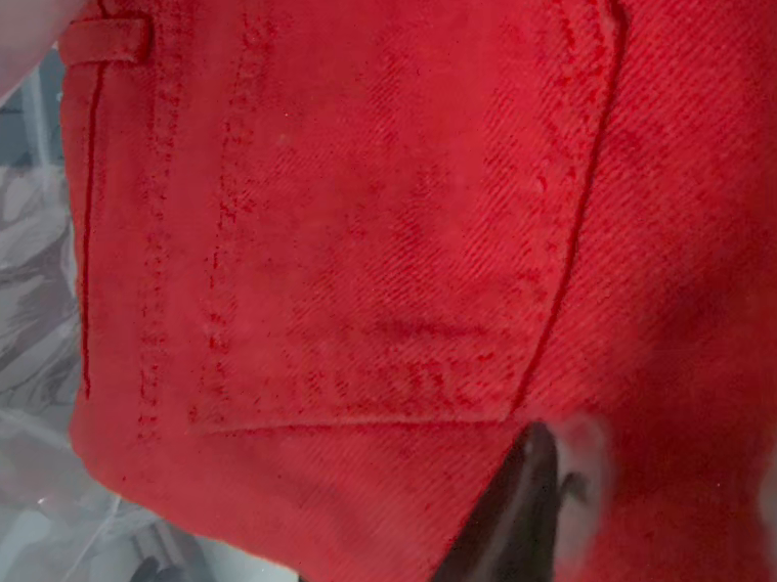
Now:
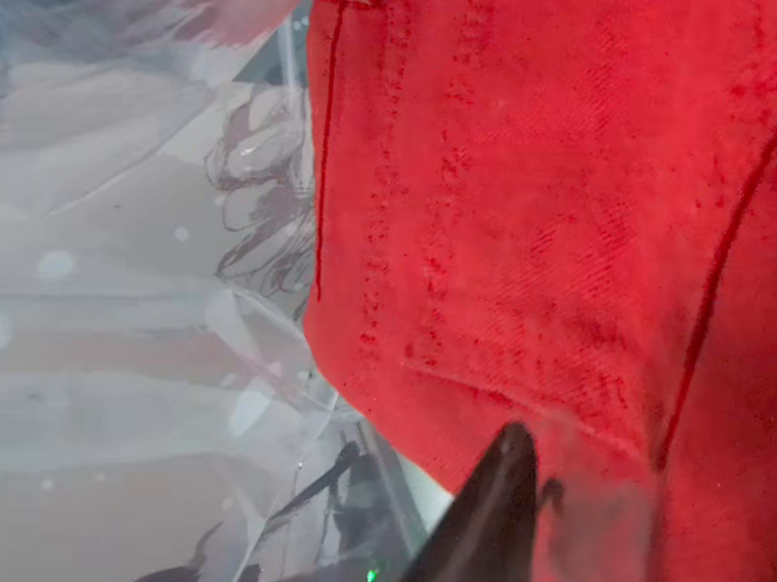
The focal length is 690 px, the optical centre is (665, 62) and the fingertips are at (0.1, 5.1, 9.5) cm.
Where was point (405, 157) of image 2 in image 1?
[180, 213]
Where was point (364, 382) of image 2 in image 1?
[146, 469]
